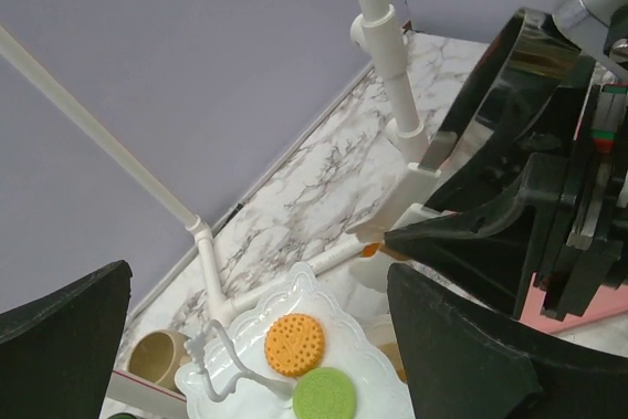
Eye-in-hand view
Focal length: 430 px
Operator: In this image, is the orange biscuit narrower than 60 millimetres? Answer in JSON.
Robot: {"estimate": true}
